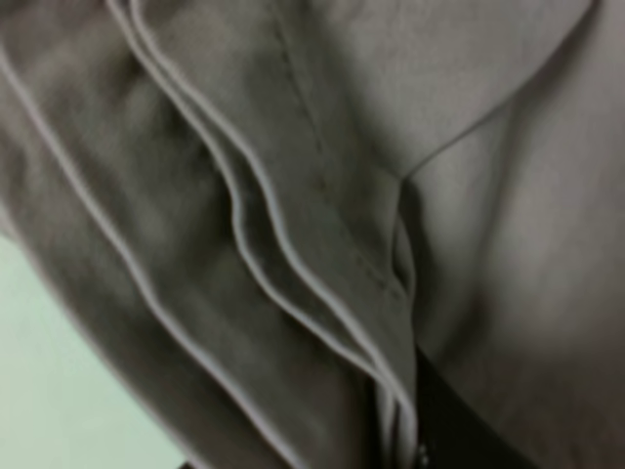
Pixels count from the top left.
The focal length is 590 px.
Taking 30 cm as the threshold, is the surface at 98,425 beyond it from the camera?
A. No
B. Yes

A.

